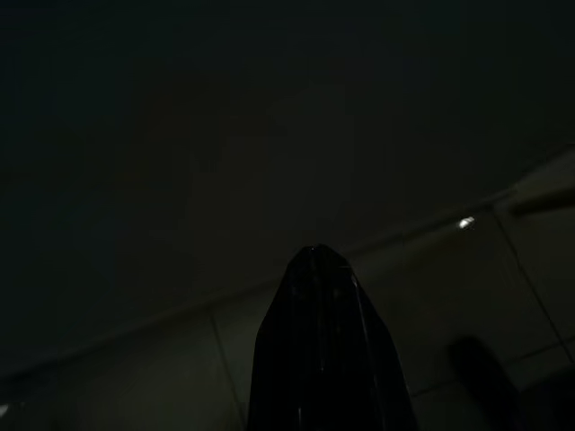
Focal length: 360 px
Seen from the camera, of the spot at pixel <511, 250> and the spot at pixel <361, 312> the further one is the spot at pixel <511, 250>.
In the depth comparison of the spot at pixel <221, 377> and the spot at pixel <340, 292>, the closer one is the spot at pixel <340, 292>.
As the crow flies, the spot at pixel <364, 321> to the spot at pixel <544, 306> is 33.2 in.
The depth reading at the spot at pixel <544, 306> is 28.7 in.
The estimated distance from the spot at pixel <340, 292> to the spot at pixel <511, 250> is 32.6 in.
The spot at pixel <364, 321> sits 3.0 in from the camera.
